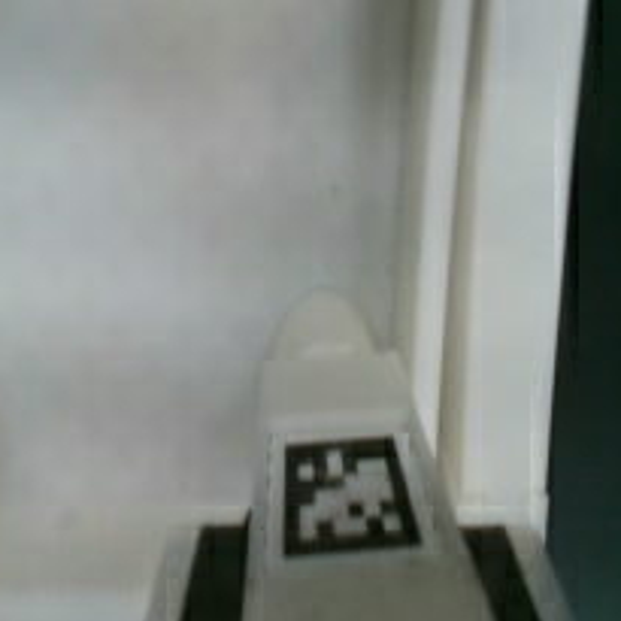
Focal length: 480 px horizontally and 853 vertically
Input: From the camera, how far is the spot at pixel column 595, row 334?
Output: about 13.8 cm
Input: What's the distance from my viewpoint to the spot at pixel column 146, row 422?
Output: about 14.0 cm
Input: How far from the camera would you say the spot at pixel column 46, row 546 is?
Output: about 14.4 cm
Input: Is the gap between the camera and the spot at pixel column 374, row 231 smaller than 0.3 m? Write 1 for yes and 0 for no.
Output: 1
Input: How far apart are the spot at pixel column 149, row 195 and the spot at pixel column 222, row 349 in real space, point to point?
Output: about 3.1 cm
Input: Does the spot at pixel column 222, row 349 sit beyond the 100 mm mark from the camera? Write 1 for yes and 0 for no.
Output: 1
